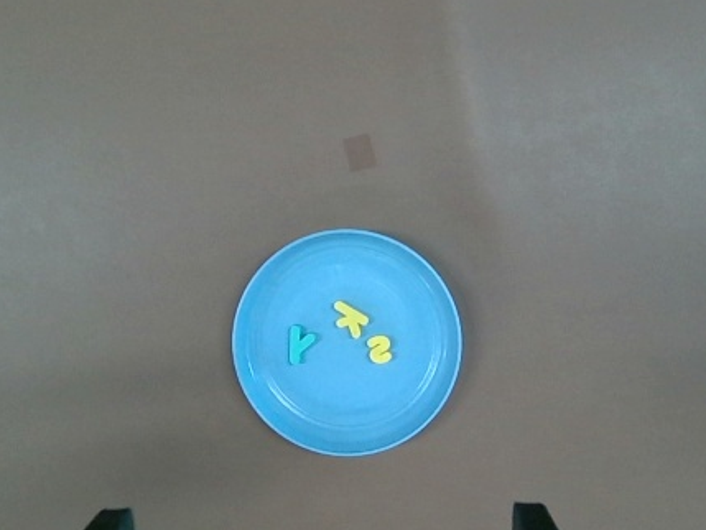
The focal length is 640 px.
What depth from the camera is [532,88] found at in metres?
0.557

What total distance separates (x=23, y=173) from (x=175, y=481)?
311 millimetres

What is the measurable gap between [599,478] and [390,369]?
0.216 m

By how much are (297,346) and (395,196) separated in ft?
0.521

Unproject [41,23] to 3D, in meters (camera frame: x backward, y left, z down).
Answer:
(-0.572, 0.276, -0.214)

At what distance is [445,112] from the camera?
22.09 inches

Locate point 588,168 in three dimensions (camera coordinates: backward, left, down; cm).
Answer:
(-55.8, -20.8, -8.5)

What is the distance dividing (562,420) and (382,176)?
272 millimetres

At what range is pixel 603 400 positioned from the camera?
56.6 cm

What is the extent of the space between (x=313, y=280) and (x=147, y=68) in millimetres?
239

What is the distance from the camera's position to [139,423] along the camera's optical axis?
1.918 ft

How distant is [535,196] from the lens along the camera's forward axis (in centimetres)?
56.1

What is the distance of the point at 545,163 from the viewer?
560mm

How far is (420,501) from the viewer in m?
0.577

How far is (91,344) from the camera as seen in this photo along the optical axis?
58.3cm

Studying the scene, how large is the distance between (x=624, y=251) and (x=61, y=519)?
57.1 cm

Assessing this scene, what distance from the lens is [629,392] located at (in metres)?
0.565

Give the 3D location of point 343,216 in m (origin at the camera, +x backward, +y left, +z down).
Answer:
(-0.569, 0.008, -0.043)
